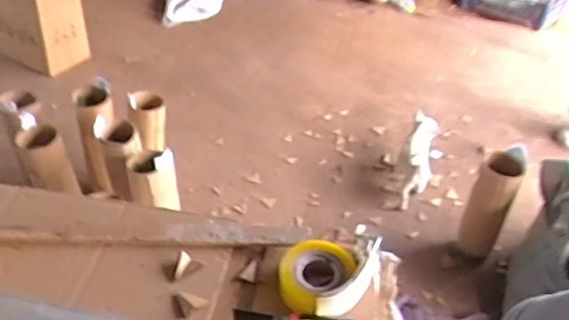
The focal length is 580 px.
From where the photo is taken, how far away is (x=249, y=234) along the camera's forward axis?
995 millimetres

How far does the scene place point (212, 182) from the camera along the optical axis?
7.268 ft

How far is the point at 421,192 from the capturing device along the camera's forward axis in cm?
215.0

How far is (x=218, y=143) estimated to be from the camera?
239.2 centimetres

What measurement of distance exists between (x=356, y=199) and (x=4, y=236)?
141.0 centimetres

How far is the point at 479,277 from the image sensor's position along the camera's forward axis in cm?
193.4

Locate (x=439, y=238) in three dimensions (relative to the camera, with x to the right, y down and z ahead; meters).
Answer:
(0.552, 0.278, 2.064)

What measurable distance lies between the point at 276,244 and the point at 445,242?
1.215 m

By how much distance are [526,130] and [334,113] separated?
0.858 metres

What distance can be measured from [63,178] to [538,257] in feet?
4.746

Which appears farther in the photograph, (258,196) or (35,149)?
(258,196)

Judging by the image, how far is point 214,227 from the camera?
1008 mm

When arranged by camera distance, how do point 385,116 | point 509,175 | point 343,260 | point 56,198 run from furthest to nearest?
point 385,116, point 509,175, point 56,198, point 343,260

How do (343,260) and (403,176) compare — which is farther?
(403,176)

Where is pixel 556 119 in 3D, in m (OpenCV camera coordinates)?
(1.200, -0.179, 2.557)

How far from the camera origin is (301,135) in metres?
2.451

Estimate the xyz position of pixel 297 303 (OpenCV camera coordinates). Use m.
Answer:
(0.020, 0.223, 0.903)

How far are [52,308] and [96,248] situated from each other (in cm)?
12.5

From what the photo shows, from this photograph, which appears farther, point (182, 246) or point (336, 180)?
point (336, 180)

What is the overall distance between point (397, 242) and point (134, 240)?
122.3 centimetres

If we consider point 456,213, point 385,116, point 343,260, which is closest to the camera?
point 343,260

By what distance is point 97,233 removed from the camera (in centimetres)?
101.3

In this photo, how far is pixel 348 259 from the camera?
958mm
